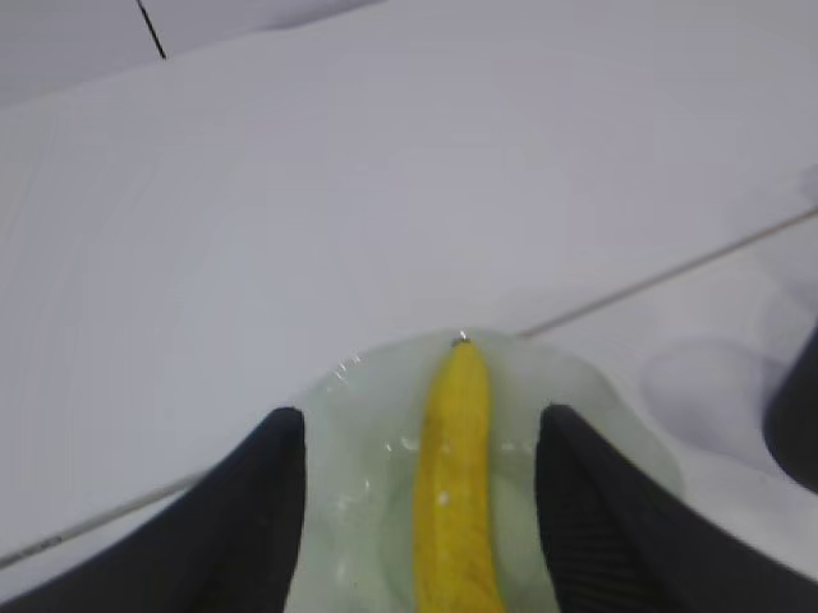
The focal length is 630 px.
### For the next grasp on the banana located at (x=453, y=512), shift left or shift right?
right

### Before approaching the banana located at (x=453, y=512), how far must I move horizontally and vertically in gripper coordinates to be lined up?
right by 0.7in; down by 5.9in

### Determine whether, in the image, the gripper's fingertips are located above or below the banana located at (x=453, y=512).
above

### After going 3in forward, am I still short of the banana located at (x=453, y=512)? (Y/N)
Y

